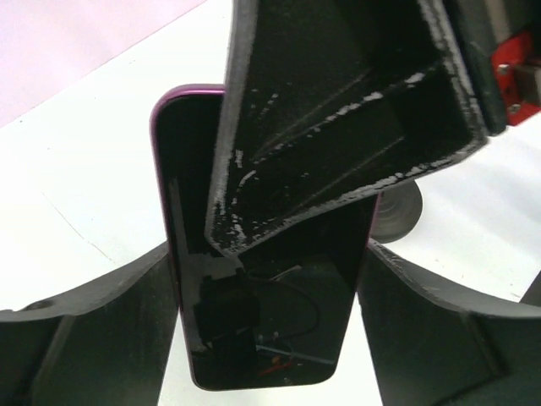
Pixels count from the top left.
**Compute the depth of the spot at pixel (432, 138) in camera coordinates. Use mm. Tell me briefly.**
It's about 80 mm away.

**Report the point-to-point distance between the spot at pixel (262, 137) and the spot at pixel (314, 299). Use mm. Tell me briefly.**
Somewhere around 78 mm.

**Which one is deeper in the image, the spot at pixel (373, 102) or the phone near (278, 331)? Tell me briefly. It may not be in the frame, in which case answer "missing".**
The phone near (278, 331).

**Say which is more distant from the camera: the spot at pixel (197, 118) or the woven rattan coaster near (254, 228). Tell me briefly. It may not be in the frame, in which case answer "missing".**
missing

